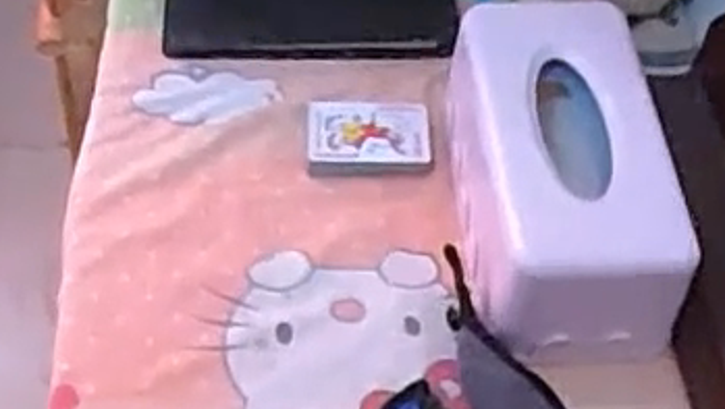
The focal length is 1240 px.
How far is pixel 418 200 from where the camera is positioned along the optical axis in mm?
911

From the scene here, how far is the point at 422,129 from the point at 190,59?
202 millimetres

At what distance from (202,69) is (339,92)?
11.0cm

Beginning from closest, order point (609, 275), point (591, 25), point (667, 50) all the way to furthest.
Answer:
point (609, 275) < point (591, 25) < point (667, 50)

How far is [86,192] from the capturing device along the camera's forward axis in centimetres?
89.6

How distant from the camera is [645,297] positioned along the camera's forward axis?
0.786 metres

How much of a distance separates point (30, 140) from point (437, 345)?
1110 mm

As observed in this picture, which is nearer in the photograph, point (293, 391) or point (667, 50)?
point (293, 391)

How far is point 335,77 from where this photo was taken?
0.971m

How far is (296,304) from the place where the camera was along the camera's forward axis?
84.3 cm

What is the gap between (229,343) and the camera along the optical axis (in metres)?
0.821

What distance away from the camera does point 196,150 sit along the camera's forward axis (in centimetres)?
90.8

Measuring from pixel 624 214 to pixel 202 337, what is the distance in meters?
0.283

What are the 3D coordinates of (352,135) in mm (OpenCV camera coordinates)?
(-8, -51, 922)

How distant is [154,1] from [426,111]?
244 millimetres

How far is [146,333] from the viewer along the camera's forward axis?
2.649 ft

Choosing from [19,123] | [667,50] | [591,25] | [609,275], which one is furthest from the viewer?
[19,123]

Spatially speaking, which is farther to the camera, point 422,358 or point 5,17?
point 5,17

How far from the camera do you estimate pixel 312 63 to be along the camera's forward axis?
98.7cm

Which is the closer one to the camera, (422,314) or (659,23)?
(422,314)

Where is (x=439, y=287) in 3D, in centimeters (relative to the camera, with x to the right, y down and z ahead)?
(5.2, 5.7, 85.4)

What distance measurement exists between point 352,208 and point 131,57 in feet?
0.718

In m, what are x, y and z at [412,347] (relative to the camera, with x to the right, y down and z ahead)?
(0.033, 0.095, 0.826)
